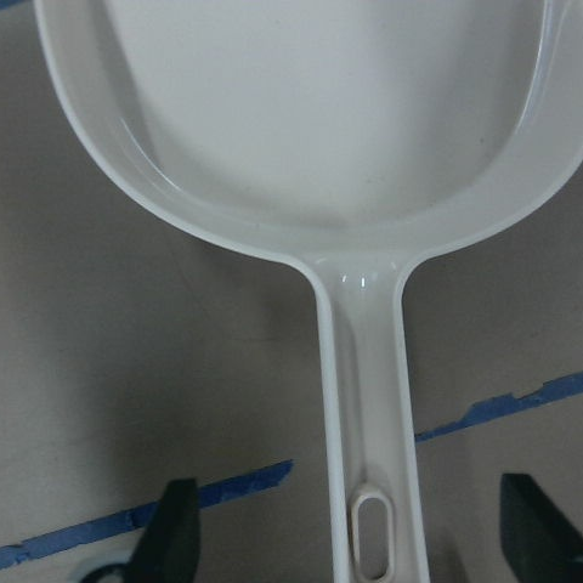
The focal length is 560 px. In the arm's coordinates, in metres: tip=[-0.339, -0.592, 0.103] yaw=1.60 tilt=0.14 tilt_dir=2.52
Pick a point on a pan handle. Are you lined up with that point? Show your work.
Pan handle: at (366, 385)
Spot straight below the gripper: (313, 415)
Error right in the picture ≈ 0.017 m
Error up in the picture ≈ 0.023 m
Picture right, in the arm's axes = (cos(yaw), sin(yaw)) = (cos(1.60), sin(1.60)) = (-0.029, 1.000)
Picture up, in the arm's axes = (-sin(yaw), cos(yaw)) = (-1.000, -0.029)
Move = error right × picture right + error up × picture up = 0.017 × (-0.029, 1.000) + 0.023 × (-1.000, -0.029) = (-0.023, 0.016) m
Goal = tip + move = (-0.339, -0.592) + (-0.023, 0.016) = (-0.362, -0.576) m
Length of the move = √((-0.023)² + 0.016²) = 0.028 m
Lined up (within 0.02 m)? 0.028 ≥ 0.02, so no
